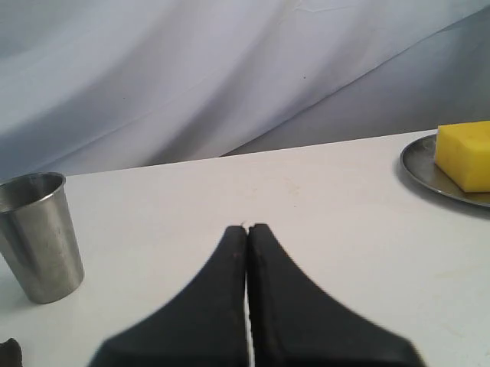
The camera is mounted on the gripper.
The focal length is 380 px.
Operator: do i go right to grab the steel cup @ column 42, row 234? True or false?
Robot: false
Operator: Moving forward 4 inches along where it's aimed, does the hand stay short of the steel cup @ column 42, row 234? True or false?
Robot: true
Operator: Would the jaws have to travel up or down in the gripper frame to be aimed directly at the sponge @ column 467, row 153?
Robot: To aim directly at the sponge @ column 467, row 153, the end effector must shift, in its own frame, down.
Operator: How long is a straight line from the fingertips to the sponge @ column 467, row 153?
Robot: Around 44.8 centimeters, I'd say.
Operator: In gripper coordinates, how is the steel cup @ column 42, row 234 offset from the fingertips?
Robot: Go 19.2 centimeters to the left, 11.5 centimeters down and 21.4 centimeters forward.
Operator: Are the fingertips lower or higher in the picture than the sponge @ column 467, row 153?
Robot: In the picture, the fingertips appear lower than the sponge @ column 467, row 153.
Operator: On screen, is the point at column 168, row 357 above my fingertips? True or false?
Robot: False.
